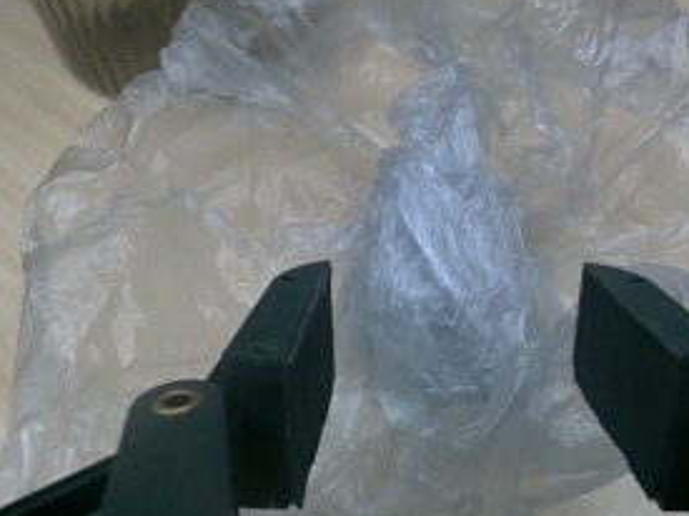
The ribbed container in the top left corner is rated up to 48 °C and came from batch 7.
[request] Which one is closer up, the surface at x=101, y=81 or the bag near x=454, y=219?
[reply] The bag near x=454, y=219 is closest.
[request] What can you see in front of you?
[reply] Crumpled, see-through plastic bagging is spread over a pale wood-look surface, with a bunched-up part between my dark gripper fingers.
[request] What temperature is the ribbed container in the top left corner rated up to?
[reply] It is rated up to 48 °C.
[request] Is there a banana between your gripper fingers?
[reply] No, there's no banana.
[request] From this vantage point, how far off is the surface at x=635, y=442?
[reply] Approximately 7.4 cm.
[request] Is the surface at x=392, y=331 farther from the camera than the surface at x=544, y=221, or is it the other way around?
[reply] It would be the surface at x=544, y=221.
